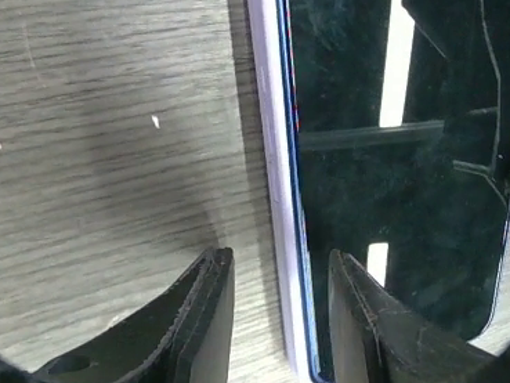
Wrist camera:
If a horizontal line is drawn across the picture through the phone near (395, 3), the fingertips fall below it.
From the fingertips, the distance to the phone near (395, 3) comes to 0.073m.
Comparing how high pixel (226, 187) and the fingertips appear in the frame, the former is higher.
